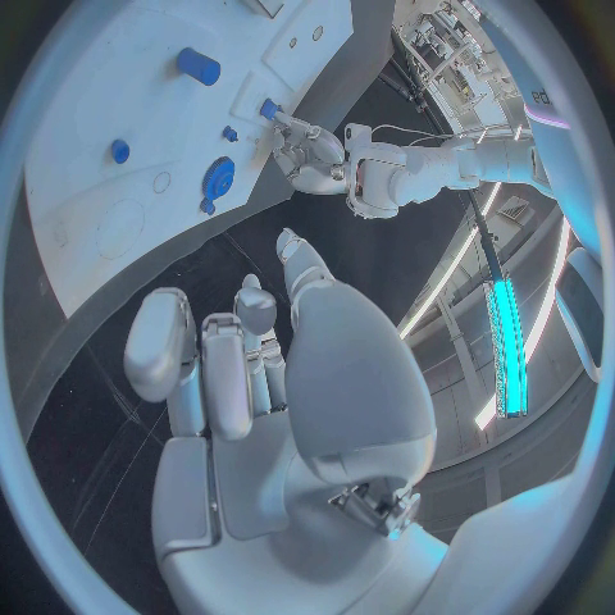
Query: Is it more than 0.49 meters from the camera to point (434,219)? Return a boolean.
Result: True
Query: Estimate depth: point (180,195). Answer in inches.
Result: 7 inches
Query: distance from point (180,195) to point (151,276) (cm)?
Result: 13 centimeters
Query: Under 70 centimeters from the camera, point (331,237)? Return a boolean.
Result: False
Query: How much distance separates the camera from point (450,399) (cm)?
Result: 203 centimeters
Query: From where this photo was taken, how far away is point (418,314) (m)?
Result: 2.18 meters
